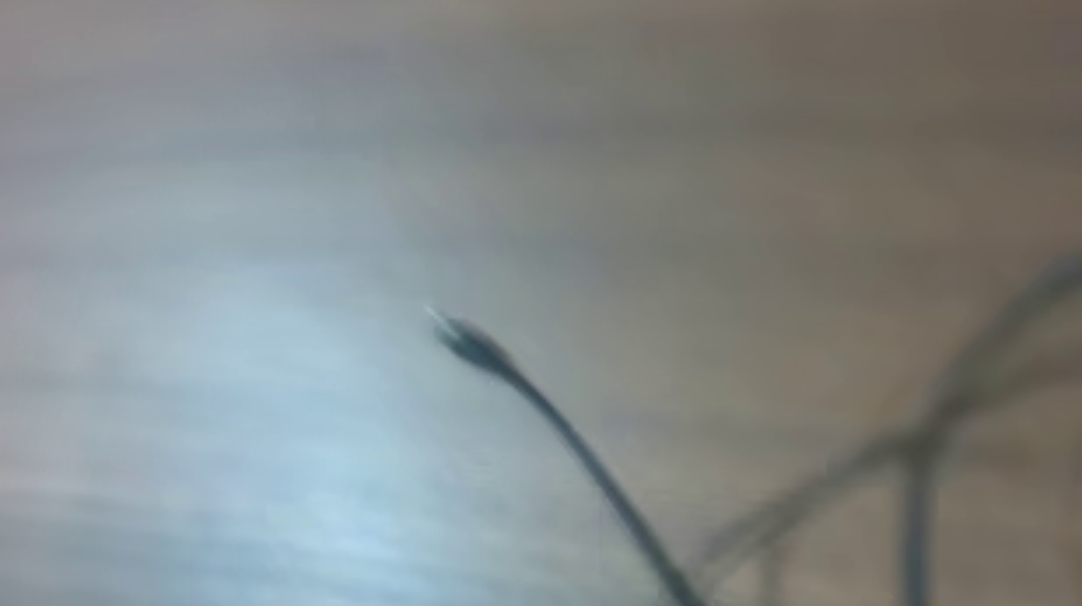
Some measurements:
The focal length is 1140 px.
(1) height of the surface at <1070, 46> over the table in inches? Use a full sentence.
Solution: Relative to the table, the height of the surface at <1070, 46> is 0.0 inches.
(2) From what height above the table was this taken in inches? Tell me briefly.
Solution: The camera is 13.6 inches above the table.
